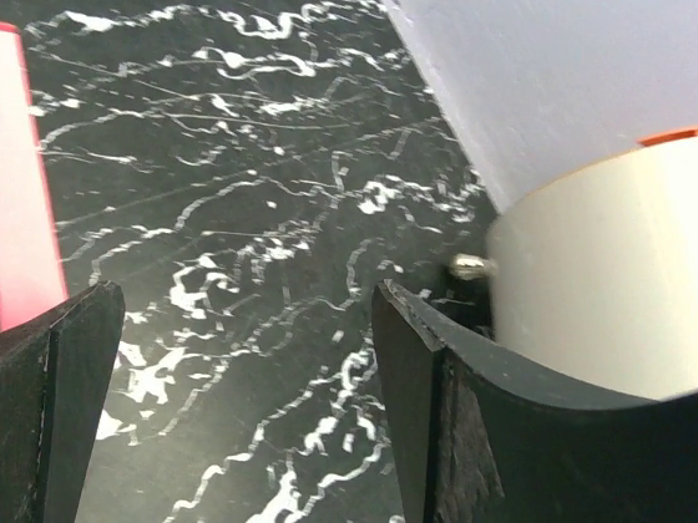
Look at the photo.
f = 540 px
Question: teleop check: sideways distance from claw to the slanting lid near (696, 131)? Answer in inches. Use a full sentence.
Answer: The lateral move that lines the hand up with the slanting lid near (696, 131) is 10.6in right.

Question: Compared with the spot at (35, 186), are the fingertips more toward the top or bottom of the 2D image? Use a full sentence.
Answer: The fingertips are nearer the bottom of the 2D image than the spot at (35, 186).

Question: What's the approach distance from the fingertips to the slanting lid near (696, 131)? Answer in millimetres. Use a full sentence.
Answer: Measured along the approach axis, the fingertips are short of the slanting lid near (696, 131) by 171mm.

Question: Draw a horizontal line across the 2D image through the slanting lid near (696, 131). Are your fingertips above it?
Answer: No.

